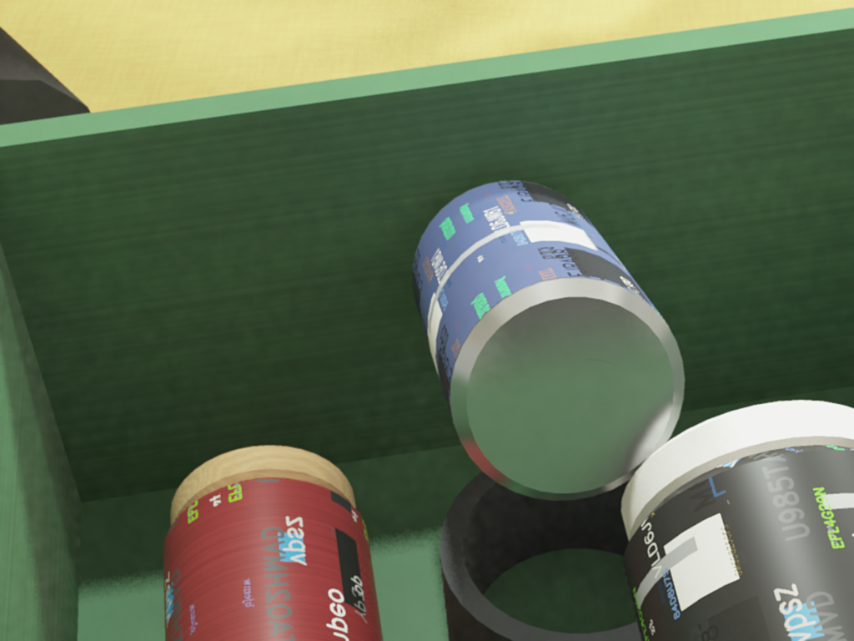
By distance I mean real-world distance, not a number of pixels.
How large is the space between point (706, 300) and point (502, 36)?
0.301 m

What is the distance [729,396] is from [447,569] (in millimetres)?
166

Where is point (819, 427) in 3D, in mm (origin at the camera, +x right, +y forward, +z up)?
(106, 453, -29)

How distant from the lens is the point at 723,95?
56.6 cm

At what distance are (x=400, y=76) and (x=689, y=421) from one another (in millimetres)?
194

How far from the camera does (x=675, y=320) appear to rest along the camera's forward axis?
630mm

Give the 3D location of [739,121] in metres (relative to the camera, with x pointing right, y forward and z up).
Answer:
(0.107, 0.574, 0.068)

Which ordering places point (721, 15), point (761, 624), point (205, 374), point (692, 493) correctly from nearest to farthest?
point (761, 624) < point (692, 493) < point (205, 374) < point (721, 15)

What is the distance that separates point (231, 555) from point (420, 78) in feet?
0.544

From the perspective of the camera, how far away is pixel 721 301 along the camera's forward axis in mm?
627

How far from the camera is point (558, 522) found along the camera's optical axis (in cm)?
60.4

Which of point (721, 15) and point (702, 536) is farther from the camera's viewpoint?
point (721, 15)

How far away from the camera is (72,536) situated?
0.620m

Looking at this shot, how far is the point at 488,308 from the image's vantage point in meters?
0.460

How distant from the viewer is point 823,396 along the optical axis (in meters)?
0.663

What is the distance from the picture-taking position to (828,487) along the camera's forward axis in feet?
1.430

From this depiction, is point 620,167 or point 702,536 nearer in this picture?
point 702,536
